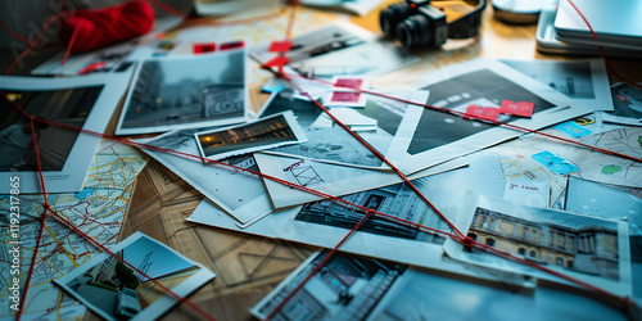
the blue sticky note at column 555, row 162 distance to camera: 512 millimeters
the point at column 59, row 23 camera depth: 730 millimeters
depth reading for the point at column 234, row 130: 586 millimeters
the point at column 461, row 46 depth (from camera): 673 millimeters
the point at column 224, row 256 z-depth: 474 millimeters
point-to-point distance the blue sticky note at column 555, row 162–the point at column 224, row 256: 257 millimeters
